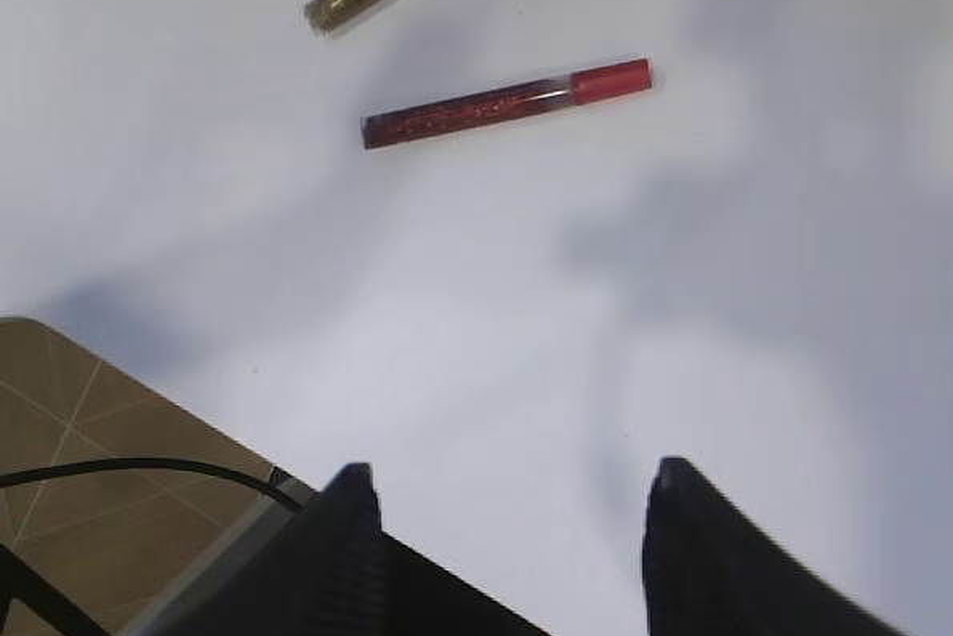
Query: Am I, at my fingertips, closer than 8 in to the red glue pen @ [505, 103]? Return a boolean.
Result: false
